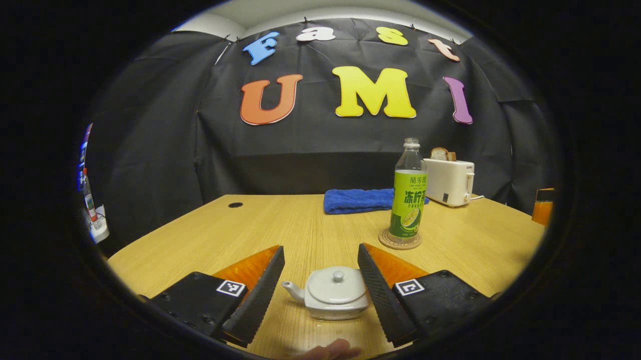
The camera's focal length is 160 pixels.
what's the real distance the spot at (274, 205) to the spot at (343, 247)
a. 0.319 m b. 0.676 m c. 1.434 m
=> a. 0.319 m
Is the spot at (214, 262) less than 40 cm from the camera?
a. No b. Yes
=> b. Yes
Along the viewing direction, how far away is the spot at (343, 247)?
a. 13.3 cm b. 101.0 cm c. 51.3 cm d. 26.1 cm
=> d. 26.1 cm
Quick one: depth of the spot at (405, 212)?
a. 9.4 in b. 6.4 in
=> a. 9.4 in
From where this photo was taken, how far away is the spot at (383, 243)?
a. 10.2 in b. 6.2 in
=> a. 10.2 in
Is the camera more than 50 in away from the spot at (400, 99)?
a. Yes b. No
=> b. No
